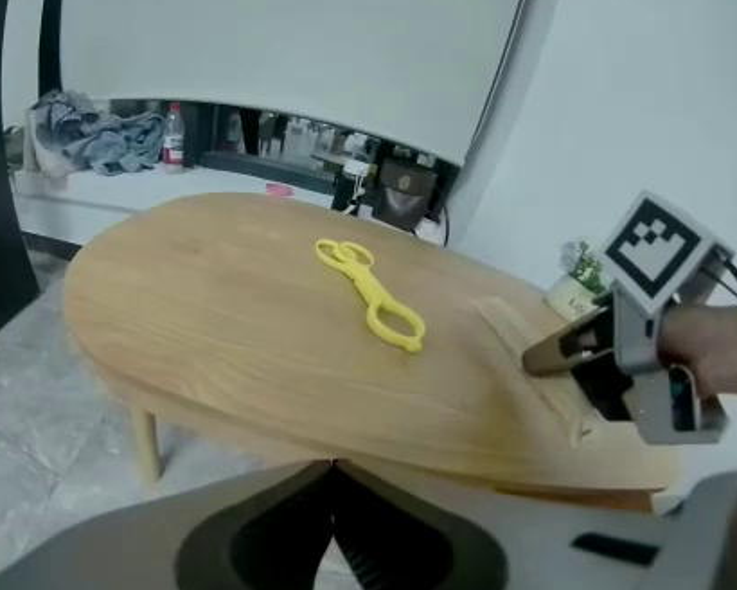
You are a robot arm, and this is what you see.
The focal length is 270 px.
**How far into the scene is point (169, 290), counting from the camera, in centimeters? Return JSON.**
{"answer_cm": 21.5}

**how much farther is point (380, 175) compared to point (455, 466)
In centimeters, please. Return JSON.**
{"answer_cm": 66.3}

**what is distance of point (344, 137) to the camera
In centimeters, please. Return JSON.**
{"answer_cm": 91.2}

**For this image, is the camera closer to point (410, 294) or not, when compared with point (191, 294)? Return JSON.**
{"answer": false}

